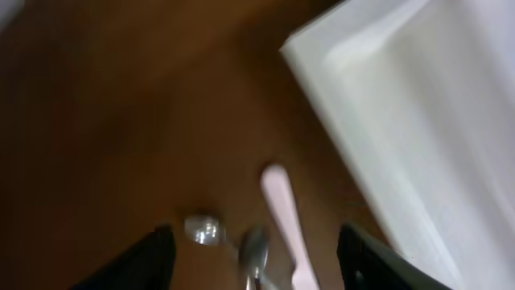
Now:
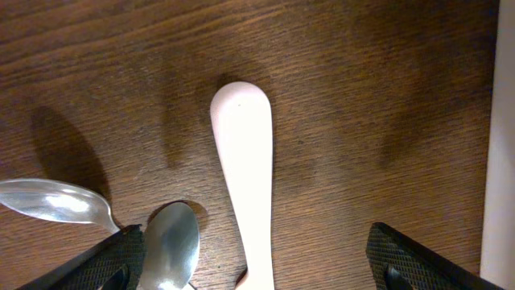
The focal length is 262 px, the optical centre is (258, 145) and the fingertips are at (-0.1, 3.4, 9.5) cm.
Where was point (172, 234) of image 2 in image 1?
[255, 247]
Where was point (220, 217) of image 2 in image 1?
[276, 234]
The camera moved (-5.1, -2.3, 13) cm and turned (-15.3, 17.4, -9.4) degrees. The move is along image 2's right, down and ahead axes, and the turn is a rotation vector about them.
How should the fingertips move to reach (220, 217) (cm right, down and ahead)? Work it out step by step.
Match in image 1: (276, 234)
Lens distortion: small
Without the rotation = (276, 234) rotated by (15.3, -17.4, 9.4) degrees = (187, 157)
Shift in y = 157 - 217 = -60 px
Pixels from centre = 157 - 145 = 12 px
Depth = (focal length * move down - pixels from centre * move ahead) / shift = (262 * (-2.3) - 12 * 13) / (-60) = (-602.6 - 156) / (-60) = -758.6 / (-60) = 12.6 cm
Right of the camera = (x - centre x) * depth / focal length = (220 - 258) * 12.6 / 262 = -1.8 cm
Down from the camera = (y - centre y) * depth / focal length = (217 - 145) * 12.6 / 262 = 3.5 cm
From the fingertips = (right, down, depth) - fingertips = (-1.8, 3.5, 12.6) - (-0.1, 3.4, 9.5) = (-1.7, 0.1, 3.1) cm
Between the fingers? no
